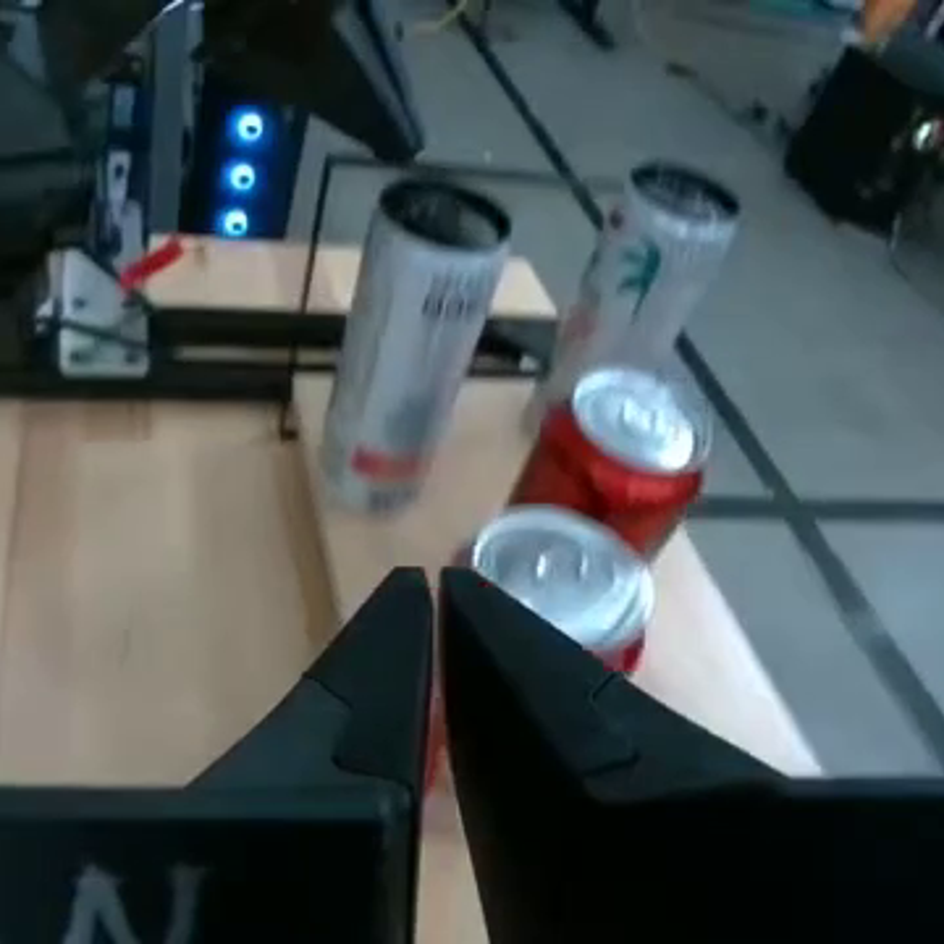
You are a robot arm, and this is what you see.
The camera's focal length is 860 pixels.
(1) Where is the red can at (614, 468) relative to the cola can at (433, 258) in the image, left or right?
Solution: Right.
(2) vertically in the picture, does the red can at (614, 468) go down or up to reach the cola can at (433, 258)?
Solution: Up.
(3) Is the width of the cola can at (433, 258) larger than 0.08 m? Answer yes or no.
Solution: No.
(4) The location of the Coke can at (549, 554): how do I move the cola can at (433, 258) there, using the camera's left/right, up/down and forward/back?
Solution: 0.030 m right, 0.107 m down, 0.069 m back.
